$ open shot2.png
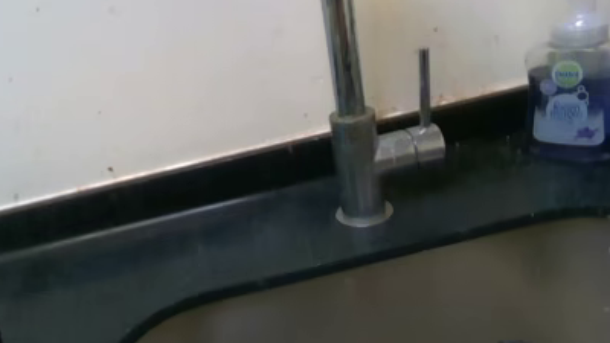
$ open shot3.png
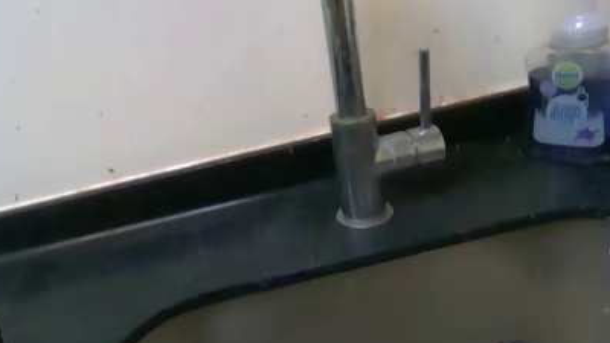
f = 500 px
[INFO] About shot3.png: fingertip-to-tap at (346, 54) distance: 29.0 cm
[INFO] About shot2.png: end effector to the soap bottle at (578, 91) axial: 31.2 cm
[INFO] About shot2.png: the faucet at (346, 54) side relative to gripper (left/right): Right
